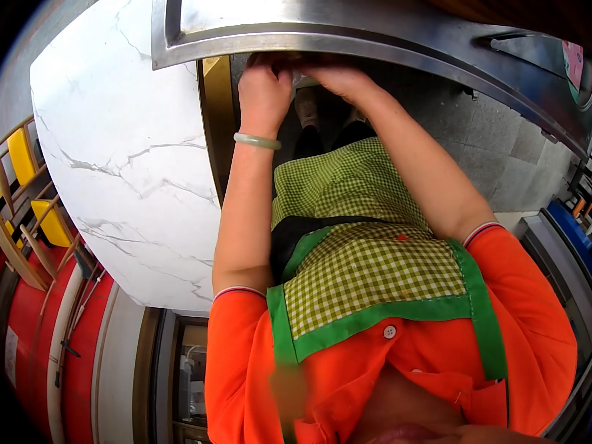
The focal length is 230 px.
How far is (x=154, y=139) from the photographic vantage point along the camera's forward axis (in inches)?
15.05

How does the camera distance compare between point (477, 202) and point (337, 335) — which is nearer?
point (337, 335)

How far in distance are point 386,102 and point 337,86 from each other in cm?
6.8

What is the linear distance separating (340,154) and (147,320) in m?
1.108

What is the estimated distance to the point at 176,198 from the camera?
486 millimetres

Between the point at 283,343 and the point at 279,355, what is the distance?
0.013 metres

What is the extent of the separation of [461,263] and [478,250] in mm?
48

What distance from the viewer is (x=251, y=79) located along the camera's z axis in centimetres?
24.9

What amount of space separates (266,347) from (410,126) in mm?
313

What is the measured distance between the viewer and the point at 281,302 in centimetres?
23.9

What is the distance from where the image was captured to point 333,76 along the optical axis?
25.5 centimetres

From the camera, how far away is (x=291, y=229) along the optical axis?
1.324ft

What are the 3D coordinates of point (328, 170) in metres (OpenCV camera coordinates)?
(0.085, -0.137, 0.588)

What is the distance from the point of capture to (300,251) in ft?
1.233

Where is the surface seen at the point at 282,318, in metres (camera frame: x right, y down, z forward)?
(-0.015, 0.099, 0.220)

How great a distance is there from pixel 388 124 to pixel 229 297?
305mm

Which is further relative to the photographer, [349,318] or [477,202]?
[477,202]

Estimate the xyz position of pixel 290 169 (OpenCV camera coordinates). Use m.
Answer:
(-0.017, -0.149, 0.634)

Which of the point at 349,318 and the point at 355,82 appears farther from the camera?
the point at 355,82

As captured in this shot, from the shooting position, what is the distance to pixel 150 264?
638 millimetres

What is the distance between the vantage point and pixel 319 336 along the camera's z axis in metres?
0.180
